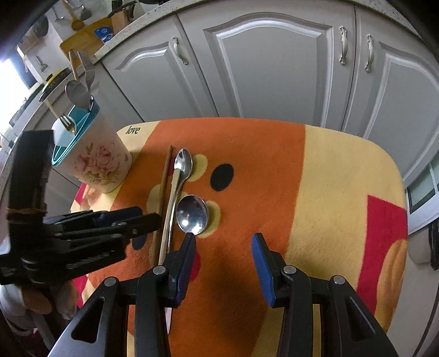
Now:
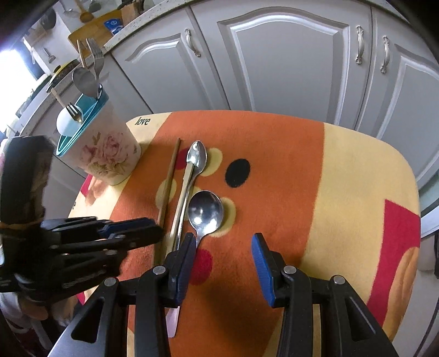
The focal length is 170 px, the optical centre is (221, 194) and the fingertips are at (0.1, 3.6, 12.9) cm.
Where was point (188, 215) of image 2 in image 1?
[177, 218]
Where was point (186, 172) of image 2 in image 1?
[174, 178]
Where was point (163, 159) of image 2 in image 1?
[153, 167]
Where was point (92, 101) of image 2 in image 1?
[85, 112]
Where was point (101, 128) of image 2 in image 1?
[94, 138]
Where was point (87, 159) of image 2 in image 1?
[81, 169]
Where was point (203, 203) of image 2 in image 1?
[190, 207]
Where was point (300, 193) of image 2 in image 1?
[282, 193]
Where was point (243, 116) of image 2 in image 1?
[227, 122]
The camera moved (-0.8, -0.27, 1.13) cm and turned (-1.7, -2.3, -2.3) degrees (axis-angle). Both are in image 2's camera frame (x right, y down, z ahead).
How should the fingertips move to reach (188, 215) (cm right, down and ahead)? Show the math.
In image 1: (177, 218)
Lens distortion: small
Corrected for the turn = (177, 218) rotated by (1.7, 2.3, 2.3) degrees = (184, 211)
Parallax in x = 184 - 188 = -4 px, too small to triangulate
Depth ≈ 16.4 cm
Right of the camera = (x - centre x) * depth / focal length = (188 - 221) * 16.4 / 170 = -3.2 cm
Down from the camera = (y - centre y) * depth / focal length = (215 - 194) * 16.4 / 170 = 2.0 cm
Offset = (right, down, depth) - fingertips = (-3.2, 2.0, 16.4) - (0.1, 3.6, 12.9) = (-3.3, -1.6, 3.5) cm
Would the fingertips close on that exact spot? no
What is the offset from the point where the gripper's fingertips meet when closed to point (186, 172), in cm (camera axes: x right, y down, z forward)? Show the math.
In image 1: (174, 178)
Lens distortion: small
Corrected for the turn = (174, 178) rotated by (1.7, 2.3, 2.3) degrees = (182, 171)
Parallax in x = 182 - 186 = -4 px, too small to triangulate
Depth ≈ 19.5 cm
Right of the camera = (x - centre x) * depth / focal length = (186 - 221) * 19.5 / 170 = -4.0 cm
Down from the camera = (y - centre y) * depth / focal length = (172 - 194) * 19.5 / 170 = -2.5 cm
Offset = (right, down, depth) - fingertips = (-4.0, -2.5, 19.5) - (0.1, 3.6, 12.9) = (-4.1, -6.1, 6.6) cm
Would the fingertips close on that exact spot? no
